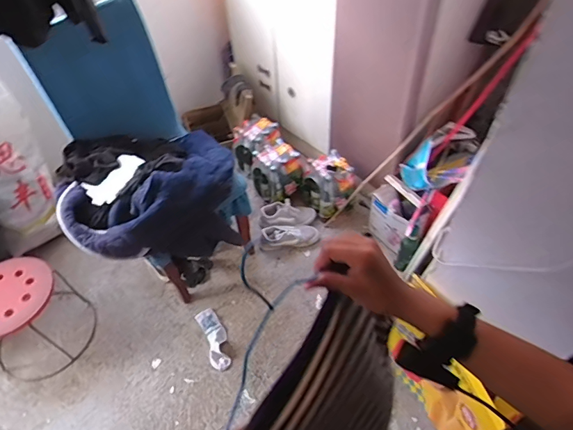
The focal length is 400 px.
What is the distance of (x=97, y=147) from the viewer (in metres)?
1.38

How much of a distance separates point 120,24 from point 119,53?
3.95 inches

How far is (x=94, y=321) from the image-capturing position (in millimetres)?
1636

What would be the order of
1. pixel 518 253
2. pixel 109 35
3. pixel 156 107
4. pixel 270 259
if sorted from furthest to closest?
pixel 270 259, pixel 156 107, pixel 109 35, pixel 518 253

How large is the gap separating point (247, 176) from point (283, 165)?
0.874 feet

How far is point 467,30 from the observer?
1.42 meters

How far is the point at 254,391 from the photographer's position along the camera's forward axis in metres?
1.42

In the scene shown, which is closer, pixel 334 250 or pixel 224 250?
pixel 334 250

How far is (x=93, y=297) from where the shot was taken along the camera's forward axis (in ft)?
5.63

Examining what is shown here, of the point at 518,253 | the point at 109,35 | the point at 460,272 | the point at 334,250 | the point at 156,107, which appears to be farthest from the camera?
the point at 156,107

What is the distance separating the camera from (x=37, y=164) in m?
1.71

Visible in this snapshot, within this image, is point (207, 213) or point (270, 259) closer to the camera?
point (207, 213)

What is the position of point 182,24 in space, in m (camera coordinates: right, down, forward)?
(-0.525, -0.961, 2.040)

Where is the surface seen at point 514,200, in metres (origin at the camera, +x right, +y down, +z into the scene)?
(0.515, -0.032, 0.914)

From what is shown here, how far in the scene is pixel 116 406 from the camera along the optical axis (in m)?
1.42

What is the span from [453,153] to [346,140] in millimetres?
495

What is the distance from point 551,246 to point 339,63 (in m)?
1.08

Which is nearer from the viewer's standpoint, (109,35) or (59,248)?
(109,35)

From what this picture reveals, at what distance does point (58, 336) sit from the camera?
5.132 feet

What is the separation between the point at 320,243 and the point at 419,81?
2.617 feet

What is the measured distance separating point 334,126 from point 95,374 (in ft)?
4.73

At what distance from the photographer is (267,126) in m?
1.97

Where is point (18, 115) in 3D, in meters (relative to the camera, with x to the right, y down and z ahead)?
(-1.067, -0.397, 1.608)
